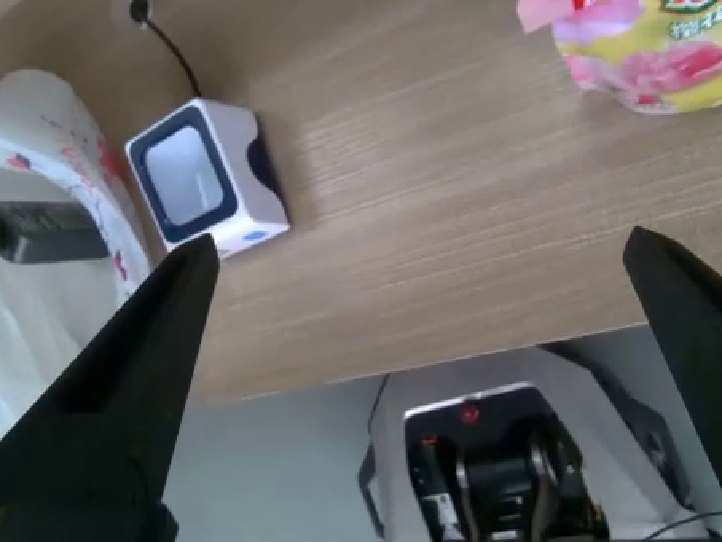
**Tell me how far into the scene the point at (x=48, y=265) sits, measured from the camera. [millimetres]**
590 millimetres or so.

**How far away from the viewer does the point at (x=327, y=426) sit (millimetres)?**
1291 millimetres, roughly.

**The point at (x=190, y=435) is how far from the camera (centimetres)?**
Maybe 151 centimetres.

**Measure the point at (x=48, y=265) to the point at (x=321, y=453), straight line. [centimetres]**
Approximately 88 centimetres.

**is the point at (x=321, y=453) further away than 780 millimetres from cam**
yes

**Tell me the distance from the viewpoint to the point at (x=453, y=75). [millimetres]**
Looks like 372 millimetres.

